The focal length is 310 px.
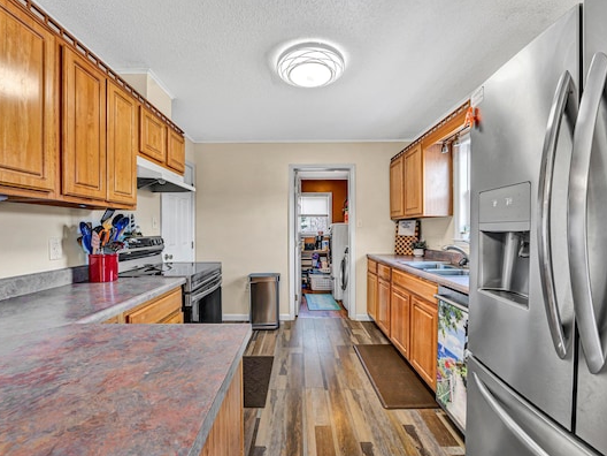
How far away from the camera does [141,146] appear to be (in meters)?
2.11

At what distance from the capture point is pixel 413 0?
1625 millimetres

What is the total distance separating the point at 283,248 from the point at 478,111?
316cm

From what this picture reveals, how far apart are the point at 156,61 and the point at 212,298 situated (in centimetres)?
193

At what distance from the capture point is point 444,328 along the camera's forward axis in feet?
6.45

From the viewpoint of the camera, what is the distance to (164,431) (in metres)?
0.48

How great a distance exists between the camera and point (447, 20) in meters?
1.77

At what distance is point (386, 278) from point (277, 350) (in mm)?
1354

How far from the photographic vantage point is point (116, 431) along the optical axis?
0.48 metres

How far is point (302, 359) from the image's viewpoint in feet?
9.41

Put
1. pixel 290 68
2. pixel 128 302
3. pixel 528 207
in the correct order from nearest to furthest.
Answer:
1. pixel 528 207
2. pixel 128 302
3. pixel 290 68

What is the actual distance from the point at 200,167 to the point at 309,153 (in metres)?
1.47

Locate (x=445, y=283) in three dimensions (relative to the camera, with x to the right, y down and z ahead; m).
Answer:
(0.89, 0.35, 1.95)

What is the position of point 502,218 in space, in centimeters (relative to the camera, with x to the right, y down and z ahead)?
(65, -3, 103)

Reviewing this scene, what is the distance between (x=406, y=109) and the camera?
311cm

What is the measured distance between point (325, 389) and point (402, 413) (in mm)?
570

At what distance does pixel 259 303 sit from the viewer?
3778 mm

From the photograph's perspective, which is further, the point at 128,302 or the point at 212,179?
the point at 212,179

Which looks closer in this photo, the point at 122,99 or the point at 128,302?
the point at 128,302

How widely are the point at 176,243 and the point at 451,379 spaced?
119 inches

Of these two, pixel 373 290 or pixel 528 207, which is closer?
pixel 528 207

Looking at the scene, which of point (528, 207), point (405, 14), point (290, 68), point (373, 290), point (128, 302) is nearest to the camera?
point (528, 207)

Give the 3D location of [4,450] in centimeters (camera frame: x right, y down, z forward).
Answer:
(-43, 32, 43)
